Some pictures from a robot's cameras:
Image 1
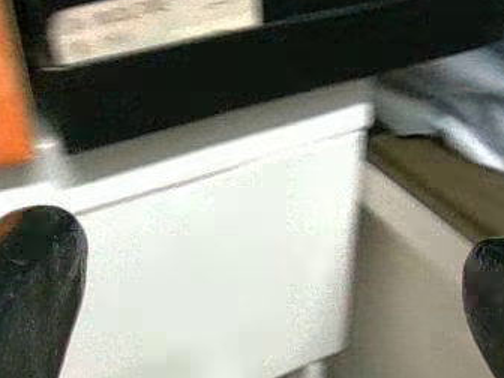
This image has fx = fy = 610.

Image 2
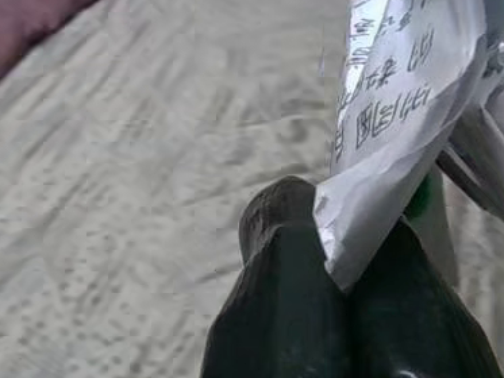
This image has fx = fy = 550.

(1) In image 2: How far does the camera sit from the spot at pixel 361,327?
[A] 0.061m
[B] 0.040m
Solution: [A] 0.061m
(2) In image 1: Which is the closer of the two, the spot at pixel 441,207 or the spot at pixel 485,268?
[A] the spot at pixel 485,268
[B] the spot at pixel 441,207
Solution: [A] the spot at pixel 485,268
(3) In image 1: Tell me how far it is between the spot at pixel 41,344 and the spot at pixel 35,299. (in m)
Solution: 0.007m.
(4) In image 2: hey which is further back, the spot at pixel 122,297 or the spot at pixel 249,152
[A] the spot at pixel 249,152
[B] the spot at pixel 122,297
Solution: [A] the spot at pixel 249,152
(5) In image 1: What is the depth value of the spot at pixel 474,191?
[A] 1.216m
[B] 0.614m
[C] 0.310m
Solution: [C] 0.310m
